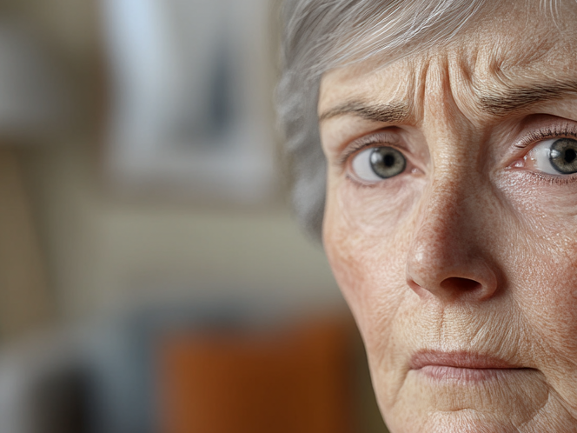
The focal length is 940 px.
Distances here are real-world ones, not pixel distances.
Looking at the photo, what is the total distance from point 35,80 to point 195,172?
722 mm

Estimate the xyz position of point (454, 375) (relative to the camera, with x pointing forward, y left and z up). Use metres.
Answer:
(0.52, -0.09, -0.09)

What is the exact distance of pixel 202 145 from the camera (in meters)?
3.85

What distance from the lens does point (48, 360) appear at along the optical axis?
128 inches

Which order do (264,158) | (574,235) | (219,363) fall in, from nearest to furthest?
(574,235) → (219,363) → (264,158)

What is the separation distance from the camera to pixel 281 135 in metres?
0.73

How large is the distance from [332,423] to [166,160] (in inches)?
58.4

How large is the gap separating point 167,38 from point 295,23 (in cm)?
332

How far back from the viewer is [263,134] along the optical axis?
12.4 feet

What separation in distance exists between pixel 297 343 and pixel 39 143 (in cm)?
170

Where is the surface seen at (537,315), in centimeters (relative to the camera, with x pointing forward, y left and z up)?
(49, -13, -5)

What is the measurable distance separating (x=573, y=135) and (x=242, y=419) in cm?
246

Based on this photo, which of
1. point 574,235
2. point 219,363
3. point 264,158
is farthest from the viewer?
point 264,158

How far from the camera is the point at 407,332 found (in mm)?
543

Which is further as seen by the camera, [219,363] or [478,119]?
[219,363]

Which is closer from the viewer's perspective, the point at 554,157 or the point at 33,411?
the point at 554,157

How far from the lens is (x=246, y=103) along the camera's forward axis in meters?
3.81

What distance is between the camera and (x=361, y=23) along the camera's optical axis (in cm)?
57

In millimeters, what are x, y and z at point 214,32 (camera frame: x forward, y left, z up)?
(3805, 293, 729)

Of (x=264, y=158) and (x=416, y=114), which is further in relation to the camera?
(x=264, y=158)

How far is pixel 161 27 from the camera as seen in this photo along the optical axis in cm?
385

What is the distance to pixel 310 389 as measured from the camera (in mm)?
2863

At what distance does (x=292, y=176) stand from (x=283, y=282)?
10.1ft
